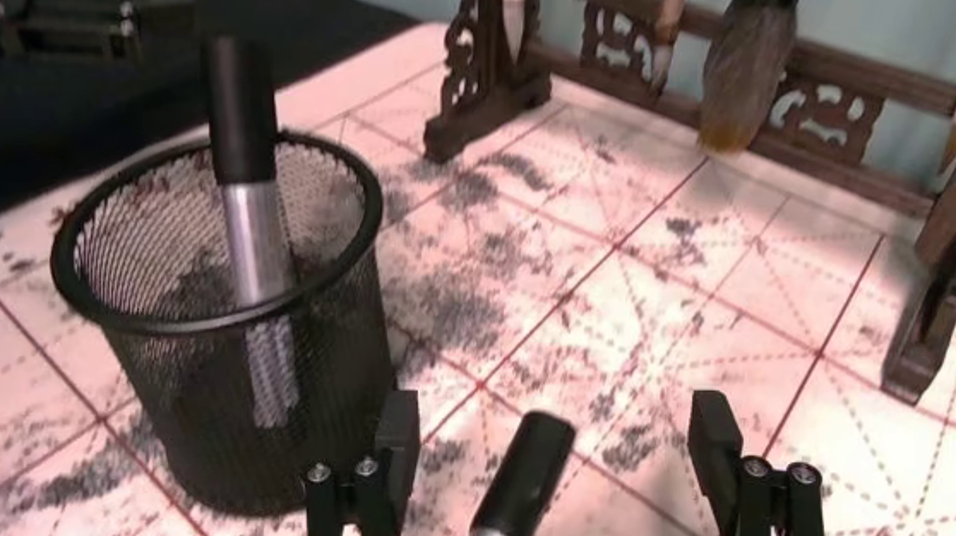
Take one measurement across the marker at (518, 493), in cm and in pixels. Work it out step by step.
True size ~ 2.0 cm
Opposite edges: (492, 481), (548, 508)
Size in pixels = sqrt((548 - 492)**2 + (508 - 481)**2) = 62 px
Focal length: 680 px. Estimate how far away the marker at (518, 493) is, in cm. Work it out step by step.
Distance from the camera = focal length * true size / size in pixels = 680 * 2.0 / 62 = 21.9 cm
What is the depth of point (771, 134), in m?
0.299
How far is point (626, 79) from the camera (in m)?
0.336
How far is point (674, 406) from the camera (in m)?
0.257
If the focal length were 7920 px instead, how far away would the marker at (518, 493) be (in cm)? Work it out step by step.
Distance from the camera = focal length * true size / size in pixels = 7920 * 2.0 / 62 = 255.5 cm
